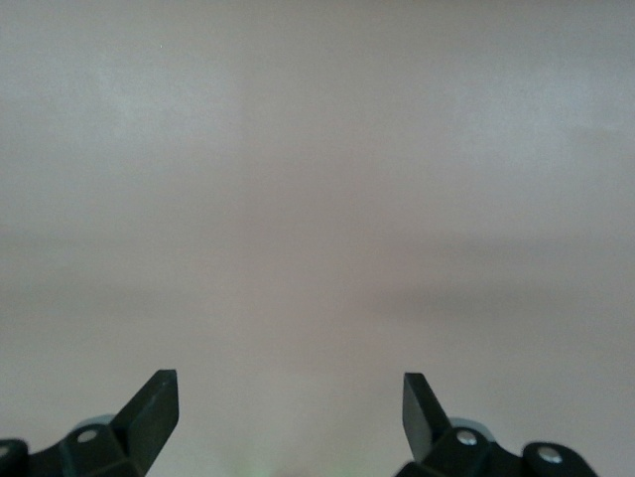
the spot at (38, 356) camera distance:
607 millimetres.
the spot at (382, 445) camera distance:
654 millimetres.
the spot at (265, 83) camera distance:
522 millimetres.
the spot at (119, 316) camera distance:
595 millimetres.
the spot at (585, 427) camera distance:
652 millimetres.
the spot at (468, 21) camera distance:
507 millimetres.
